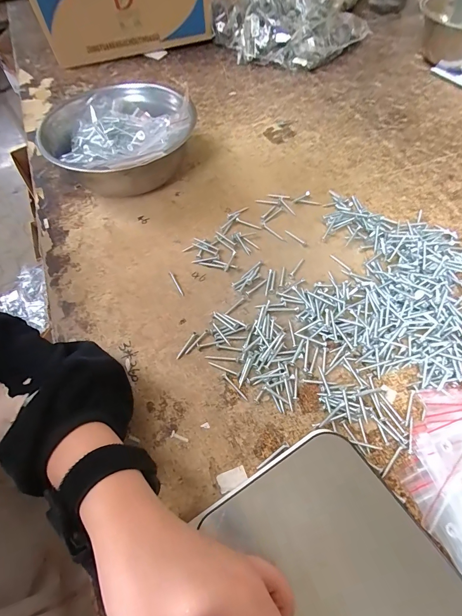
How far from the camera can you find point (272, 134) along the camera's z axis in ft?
1.730

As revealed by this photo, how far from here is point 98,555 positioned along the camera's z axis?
14.7cm

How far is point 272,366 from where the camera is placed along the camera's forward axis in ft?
1.004

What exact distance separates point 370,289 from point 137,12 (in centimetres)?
70.8

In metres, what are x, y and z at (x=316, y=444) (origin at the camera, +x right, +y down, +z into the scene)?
(0.066, 0.108, 0.238)

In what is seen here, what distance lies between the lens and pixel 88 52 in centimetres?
64.5

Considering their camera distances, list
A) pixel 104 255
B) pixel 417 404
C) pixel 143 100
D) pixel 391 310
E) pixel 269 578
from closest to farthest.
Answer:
pixel 269 578
pixel 417 404
pixel 391 310
pixel 104 255
pixel 143 100

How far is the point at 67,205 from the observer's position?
1.438ft

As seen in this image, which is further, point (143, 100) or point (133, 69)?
point (133, 69)

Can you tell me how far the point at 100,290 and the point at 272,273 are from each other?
0.650ft

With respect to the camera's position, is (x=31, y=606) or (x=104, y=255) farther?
(x=104, y=255)

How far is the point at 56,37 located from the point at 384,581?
0.866 meters

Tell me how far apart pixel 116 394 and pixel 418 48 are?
2.714ft

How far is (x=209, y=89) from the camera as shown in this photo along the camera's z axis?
0.614 metres

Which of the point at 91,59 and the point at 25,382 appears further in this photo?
the point at 91,59

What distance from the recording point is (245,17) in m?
0.645

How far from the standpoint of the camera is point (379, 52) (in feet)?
2.226

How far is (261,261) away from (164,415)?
20.8 centimetres

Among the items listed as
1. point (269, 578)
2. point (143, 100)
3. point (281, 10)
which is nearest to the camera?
point (269, 578)

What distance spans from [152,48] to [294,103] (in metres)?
0.337

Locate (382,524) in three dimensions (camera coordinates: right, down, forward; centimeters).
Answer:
(11.0, 15.9, 21.7)

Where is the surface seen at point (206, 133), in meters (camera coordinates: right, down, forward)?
(-0.041, -0.274, 0.538)

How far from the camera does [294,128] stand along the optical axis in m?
0.538
